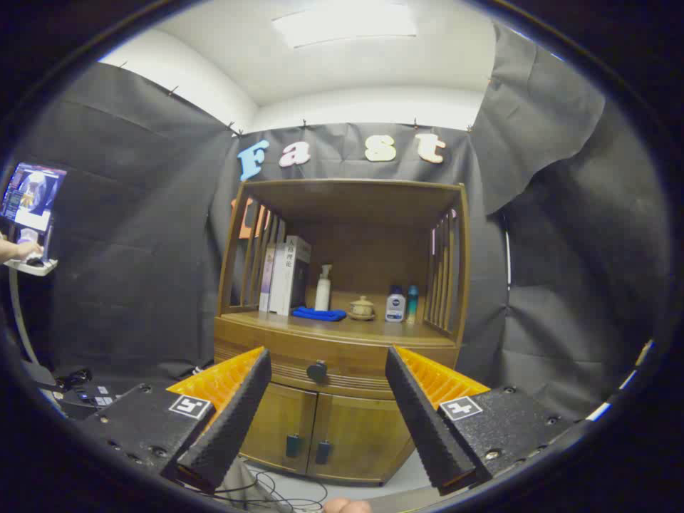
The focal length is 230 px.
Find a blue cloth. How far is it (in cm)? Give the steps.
Location: (303, 312)
Opposite edges: (293, 311), (345, 316)
Apparent size = √((345 − 293)² + (316 − 311)²) = 52 px
Physical size ≈ 15.1 cm
Distance = focal length × physical size ÷ apparent size = 230 × 15.1 ÷ 52 = 66.8 cm
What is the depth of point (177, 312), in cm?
104.6
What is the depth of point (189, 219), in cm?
112.9
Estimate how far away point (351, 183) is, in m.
0.489
